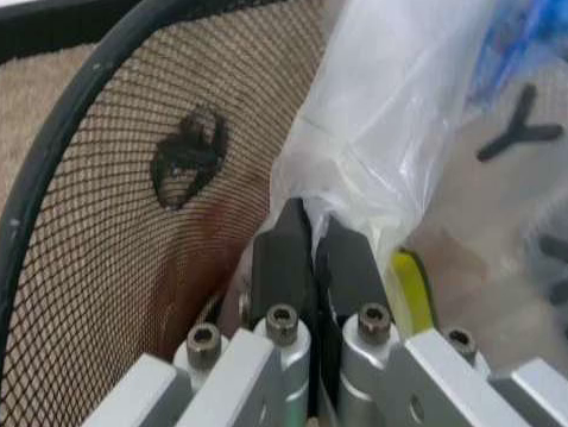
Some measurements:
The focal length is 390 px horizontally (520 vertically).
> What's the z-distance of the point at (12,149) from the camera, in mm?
381
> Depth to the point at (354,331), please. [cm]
9.0
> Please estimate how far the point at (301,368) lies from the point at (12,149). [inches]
16.2
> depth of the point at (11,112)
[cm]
39.0
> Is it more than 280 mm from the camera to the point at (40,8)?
yep
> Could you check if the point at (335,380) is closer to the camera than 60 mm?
nope
